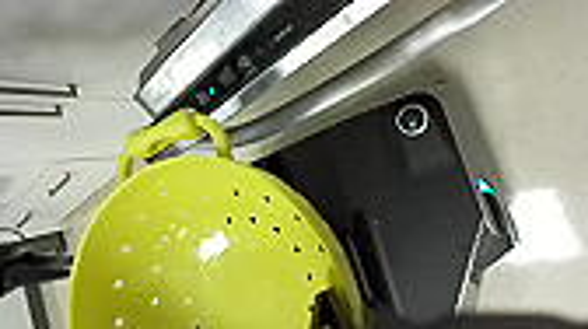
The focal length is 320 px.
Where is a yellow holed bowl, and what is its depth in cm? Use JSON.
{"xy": [169, 281], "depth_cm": 16.8}
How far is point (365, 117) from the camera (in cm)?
61.1
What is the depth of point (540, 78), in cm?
68.2
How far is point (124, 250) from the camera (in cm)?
16.1
